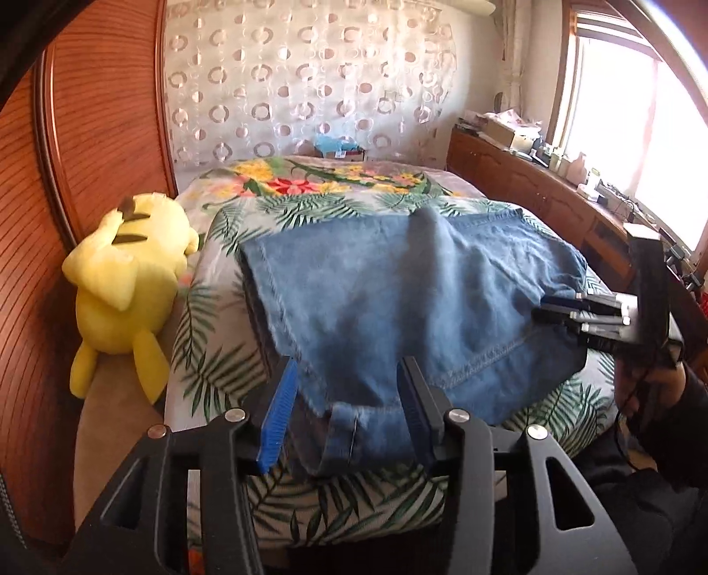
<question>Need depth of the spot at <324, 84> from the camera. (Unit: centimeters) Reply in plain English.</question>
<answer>151.2 centimeters from the camera.</answer>
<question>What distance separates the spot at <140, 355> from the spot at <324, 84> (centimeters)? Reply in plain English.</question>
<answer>Around 199.2 centimeters.</answer>
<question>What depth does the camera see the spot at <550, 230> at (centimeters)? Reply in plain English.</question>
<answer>46.8 centimeters.</answer>
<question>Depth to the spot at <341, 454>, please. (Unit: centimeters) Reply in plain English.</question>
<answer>Approximately 12.9 centimeters.</answer>
